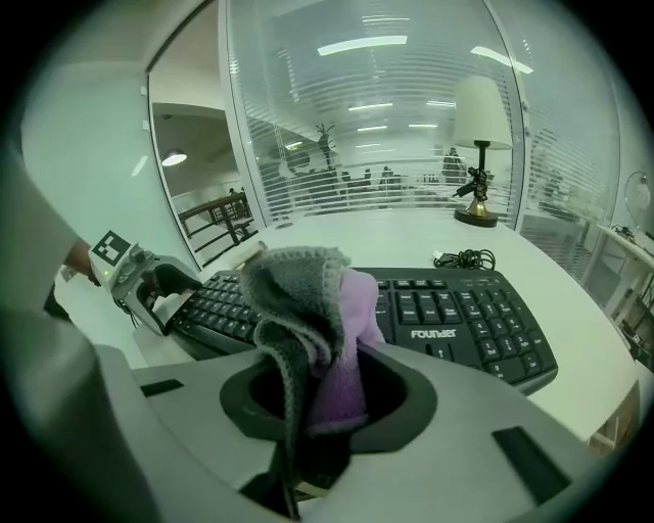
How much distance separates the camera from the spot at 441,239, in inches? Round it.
About 11in.
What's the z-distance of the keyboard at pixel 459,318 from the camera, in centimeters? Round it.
The camera is 11cm from the keyboard at pixel 459,318.
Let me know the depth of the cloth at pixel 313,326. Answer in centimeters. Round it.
It's roughly 7cm from the lens.
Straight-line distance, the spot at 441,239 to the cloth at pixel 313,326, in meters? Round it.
Close to 0.32m.
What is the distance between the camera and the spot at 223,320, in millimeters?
I'd say 149mm.
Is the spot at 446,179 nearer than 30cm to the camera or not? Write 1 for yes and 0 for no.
0
